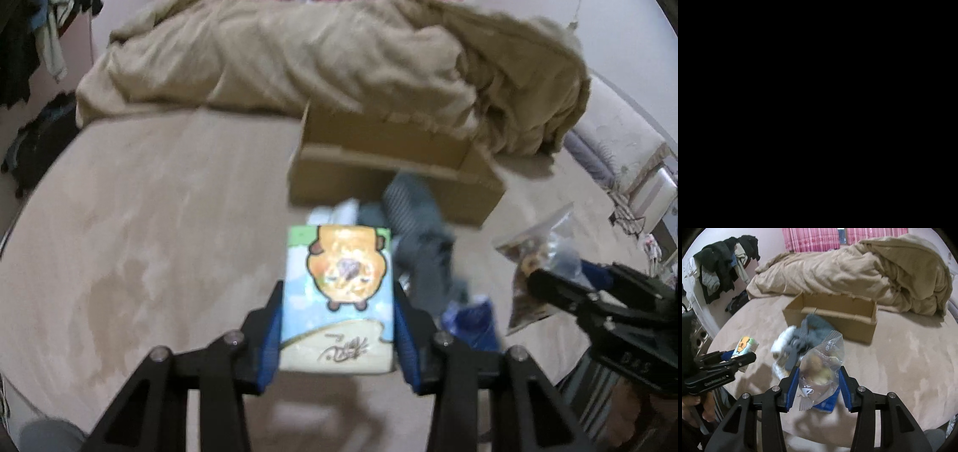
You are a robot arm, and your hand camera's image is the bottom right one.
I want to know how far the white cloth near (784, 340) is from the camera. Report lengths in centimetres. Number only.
24.6
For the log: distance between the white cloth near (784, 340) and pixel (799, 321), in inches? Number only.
2.9
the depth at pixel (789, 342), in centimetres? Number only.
25.4
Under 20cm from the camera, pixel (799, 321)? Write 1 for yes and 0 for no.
0
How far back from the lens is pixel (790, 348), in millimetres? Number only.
222
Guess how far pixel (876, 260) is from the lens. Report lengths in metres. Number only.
0.268
